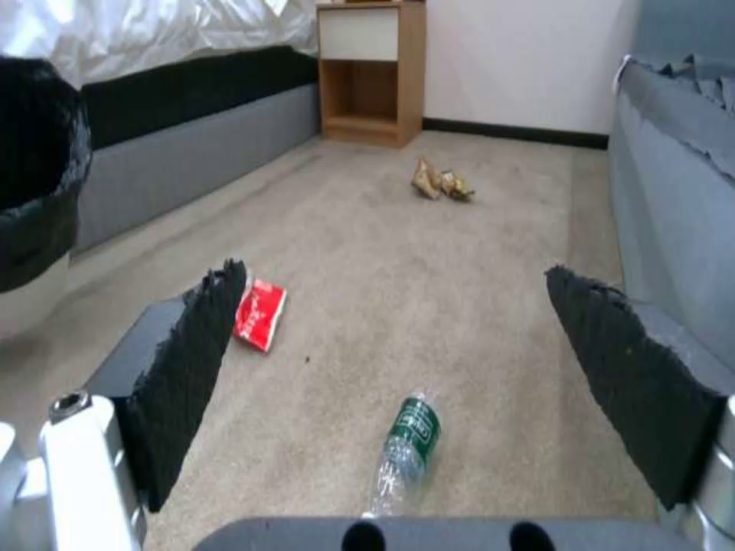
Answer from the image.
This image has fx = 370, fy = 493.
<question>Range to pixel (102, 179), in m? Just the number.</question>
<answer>0.990</answer>
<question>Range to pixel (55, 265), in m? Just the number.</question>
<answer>0.598</answer>
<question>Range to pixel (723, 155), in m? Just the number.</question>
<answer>0.415</answer>
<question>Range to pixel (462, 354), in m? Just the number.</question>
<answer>0.680</answer>
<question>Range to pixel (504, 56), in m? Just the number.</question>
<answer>1.652</answer>
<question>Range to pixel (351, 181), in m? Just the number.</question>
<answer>1.371</answer>
